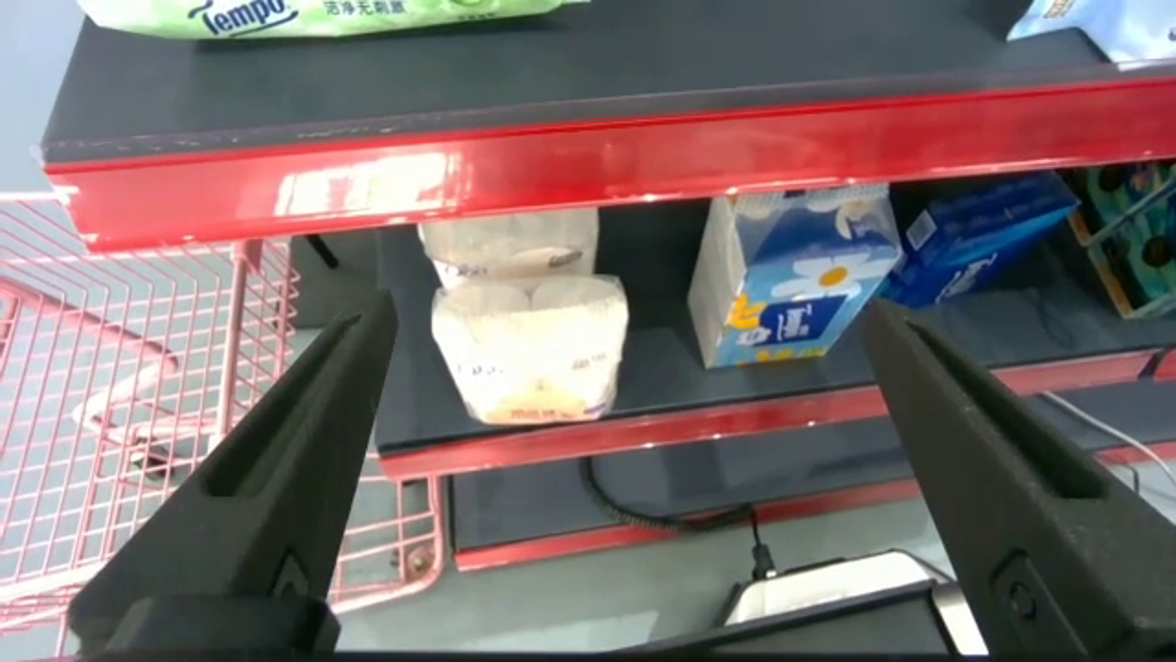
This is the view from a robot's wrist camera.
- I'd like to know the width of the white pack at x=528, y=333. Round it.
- around 15 cm
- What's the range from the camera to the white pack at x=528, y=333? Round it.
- around 50 cm
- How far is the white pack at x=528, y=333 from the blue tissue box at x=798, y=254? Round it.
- around 23 cm
